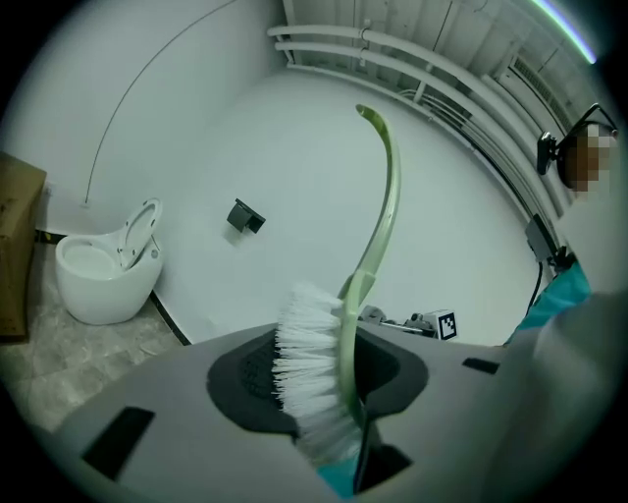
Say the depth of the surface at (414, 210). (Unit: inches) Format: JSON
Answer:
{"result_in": 29.5}
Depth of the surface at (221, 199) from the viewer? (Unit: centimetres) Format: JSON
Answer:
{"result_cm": 84.8}
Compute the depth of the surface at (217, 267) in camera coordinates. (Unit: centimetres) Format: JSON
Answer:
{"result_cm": 81.1}
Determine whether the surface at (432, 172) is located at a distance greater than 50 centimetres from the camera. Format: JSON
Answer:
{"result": true}
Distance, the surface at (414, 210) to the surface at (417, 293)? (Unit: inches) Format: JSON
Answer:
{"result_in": 18.7}
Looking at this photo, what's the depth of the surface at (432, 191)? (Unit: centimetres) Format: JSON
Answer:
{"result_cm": 74.9}
